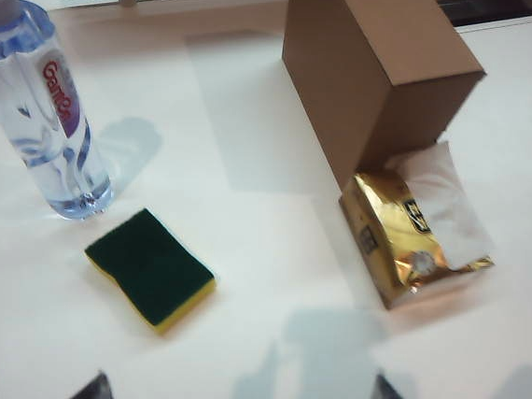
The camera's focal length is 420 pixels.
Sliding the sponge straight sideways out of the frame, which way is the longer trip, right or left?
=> right
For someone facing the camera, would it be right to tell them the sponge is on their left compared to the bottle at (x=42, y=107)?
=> yes
